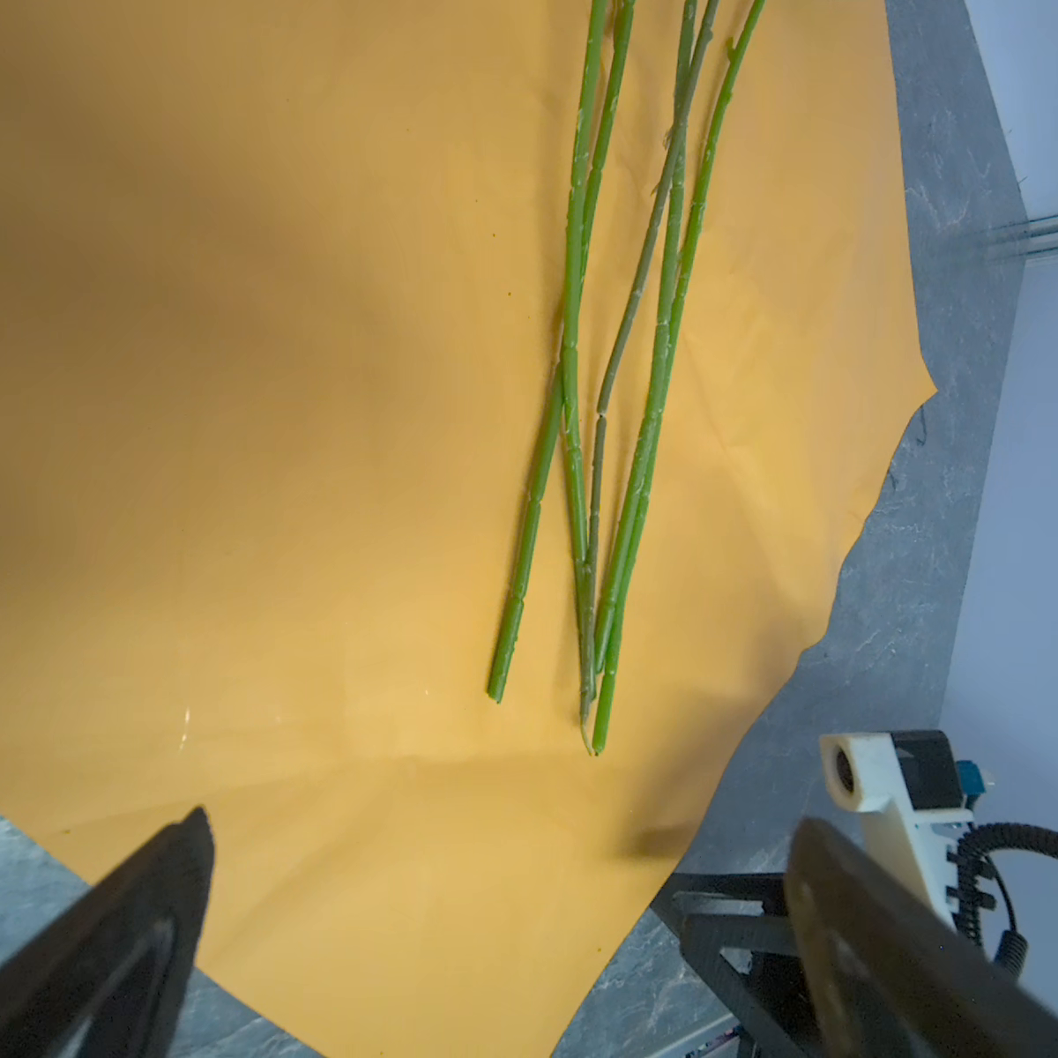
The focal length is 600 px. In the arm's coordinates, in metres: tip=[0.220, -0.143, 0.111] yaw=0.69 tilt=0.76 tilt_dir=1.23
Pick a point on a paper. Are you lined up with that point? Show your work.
Paper: at (93, 295)
Spot straight below the gripper: (254, 682)
Offset right in the image ≈ -0.034 m
Offset up in the image ≈ 0.095 m
Image right, in the arm's axes = (cos(yaw), sin(yaw)) = (cos(0.69), sin(0.69)) = (0.771, 0.637)
Image up, in the arm's axes = (-sin(yaw), cos(yaw)) = (-0.637, 0.771)
Move = offset right · image right + offset up · image up = -0.034 · (0.771, 0.637) + 0.095 · (-0.637, 0.771) = (-0.087, 0.052) m
Goal = tip + move = (0.220, -0.143) + (-0.087, 0.052) = (0.133, -0.091) m
Length of the move = √((-0.087)² + 0.052²) = 0.101 m
Lined up (within 0.02 m)? 0.101 ≥ 0.02, so no
